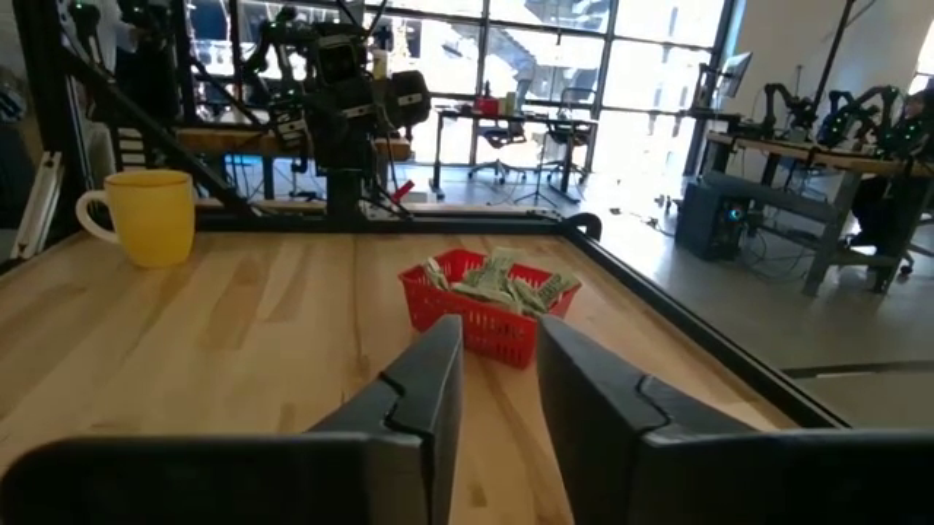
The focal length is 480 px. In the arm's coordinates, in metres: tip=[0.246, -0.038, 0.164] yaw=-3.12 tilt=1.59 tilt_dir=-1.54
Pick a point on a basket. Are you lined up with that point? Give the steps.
Basket: at (475, 324)
Where the gripper would land if lowered straight down: below the picture
Error right in the picture ≈ 0.004 m
Error up in the picture ≈ 0.285 m
Picture right, in the arm's axes = (cos(yaw), sin(yaw)) = (cos(-3.12), sin(-3.12)) = (-1.000, -0.022)
Picture up, in the arm's axes = (-sin(yaw), cos(yaw)) = (0.022, -1.000)
Move = error right × picture right + error up × picture up = 0.004 × (-1.000, -0.022) + 0.285 × (0.022, -1.000) = (0.002, -0.285) m
New position = tip + move = (0.246, -0.038) + (0.002, -0.285) = (0.248, -0.323) m
Distance to move = √(0.002² + (-0.285)²) = 0.285 m
Lined up (within 0.02 m)? 0.285 ≥ 0.02, so no
